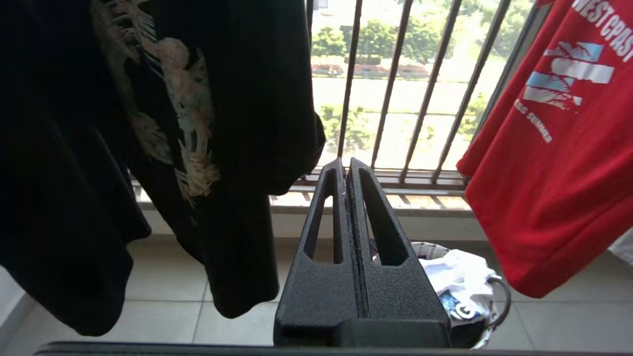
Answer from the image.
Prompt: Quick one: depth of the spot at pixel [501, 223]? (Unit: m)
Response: The camera is 0.648 meters from the spot at pixel [501, 223].

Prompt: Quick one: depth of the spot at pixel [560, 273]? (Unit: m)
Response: The camera is 0.549 meters from the spot at pixel [560, 273].

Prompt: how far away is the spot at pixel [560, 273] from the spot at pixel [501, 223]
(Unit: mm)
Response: About 132 millimeters.

